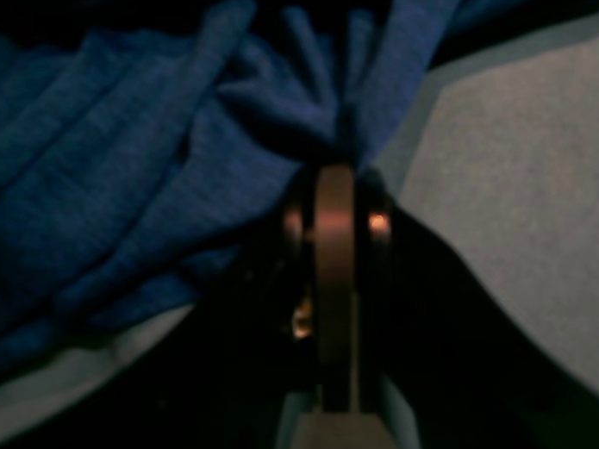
For this image, determine the depth of the spot at (312, 85). Answer: Estimated at 4.5 inches.
How far is the spot at (265, 106) from where the picture was taken? Answer: Roughly 4.5 inches.
Tell me how far into the scene the spot at (481, 127) sits, measured from the camera. Answer: The spot at (481, 127) sits about 4.5 inches away.
how far between the spot at (570, 205) and the spot at (402, 82) Answer: roughly 1.9 inches
Checking: how far is the spot at (570, 205) from my camera right now? Answer: Looks like 4.1 inches.
Quick sanity check: the spot at (402, 82) more than 6 inches out from the camera? Answer: No.
Measure the straight-line distance from the spot at (265, 106) to the spot at (481, 127). Answer: 2.1 inches
how far is it the spot at (312, 85) to the spot at (430, 199) Answer: They're about 1.6 inches apart.
